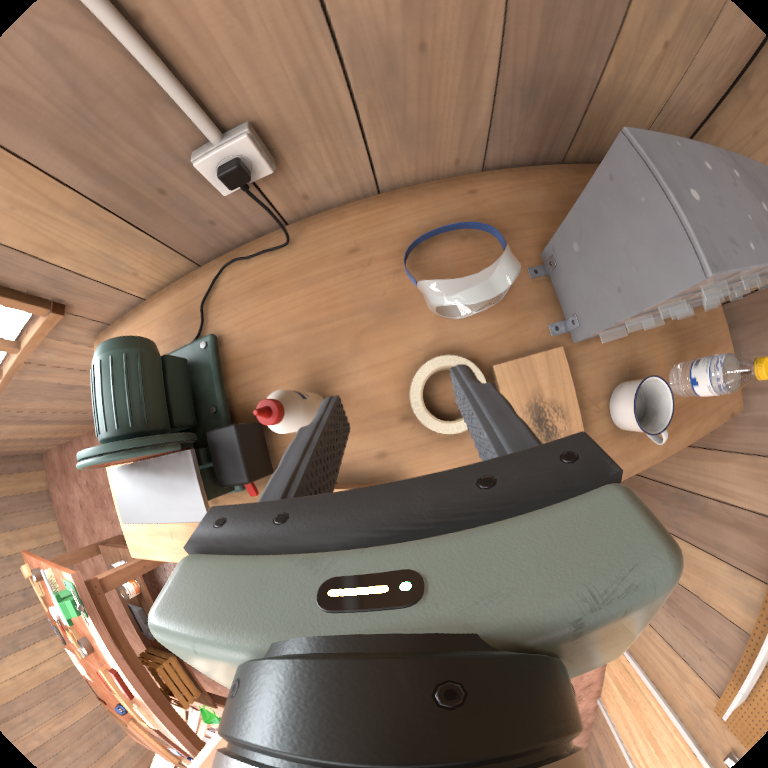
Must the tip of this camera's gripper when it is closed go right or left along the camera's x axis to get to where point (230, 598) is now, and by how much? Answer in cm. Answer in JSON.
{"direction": "left", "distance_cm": 3.9}

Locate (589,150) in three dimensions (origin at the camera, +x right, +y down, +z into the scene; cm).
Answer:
(41.6, -47.3, 40.7)

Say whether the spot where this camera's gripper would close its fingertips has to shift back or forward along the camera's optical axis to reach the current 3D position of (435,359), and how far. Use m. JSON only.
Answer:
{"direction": "forward", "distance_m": 0.254}

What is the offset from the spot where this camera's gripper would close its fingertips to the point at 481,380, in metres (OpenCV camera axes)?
(0.130, -0.014, 0.242)

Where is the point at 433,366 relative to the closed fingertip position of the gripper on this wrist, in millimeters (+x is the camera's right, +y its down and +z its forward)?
(62, -34, 254)

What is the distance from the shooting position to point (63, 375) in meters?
0.702

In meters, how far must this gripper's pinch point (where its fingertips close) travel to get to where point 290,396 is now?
0.225

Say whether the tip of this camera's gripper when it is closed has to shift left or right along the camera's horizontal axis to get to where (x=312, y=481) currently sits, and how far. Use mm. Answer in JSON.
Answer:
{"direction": "left", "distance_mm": 36}

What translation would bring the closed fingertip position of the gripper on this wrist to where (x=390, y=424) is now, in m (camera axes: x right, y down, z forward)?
(0.001, 0.052, 0.281)

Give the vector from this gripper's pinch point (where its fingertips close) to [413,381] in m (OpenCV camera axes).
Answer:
(0.033, -0.013, 0.256)

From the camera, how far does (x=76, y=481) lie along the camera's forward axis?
1.706 meters

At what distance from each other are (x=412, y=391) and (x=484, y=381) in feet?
0.341

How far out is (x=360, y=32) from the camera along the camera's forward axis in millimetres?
181

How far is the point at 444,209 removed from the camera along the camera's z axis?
0.479m

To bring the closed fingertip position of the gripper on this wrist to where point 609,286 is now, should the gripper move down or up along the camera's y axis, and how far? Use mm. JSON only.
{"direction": "up", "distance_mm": 127}

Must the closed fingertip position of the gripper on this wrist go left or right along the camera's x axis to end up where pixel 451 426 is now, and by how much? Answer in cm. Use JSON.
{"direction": "right", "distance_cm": 8.6}

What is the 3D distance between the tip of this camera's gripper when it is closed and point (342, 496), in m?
0.114

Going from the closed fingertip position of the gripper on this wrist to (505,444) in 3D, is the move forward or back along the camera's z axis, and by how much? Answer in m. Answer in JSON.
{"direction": "back", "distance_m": 0.093}

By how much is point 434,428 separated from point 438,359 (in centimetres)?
9.8

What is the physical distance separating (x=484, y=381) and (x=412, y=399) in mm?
106
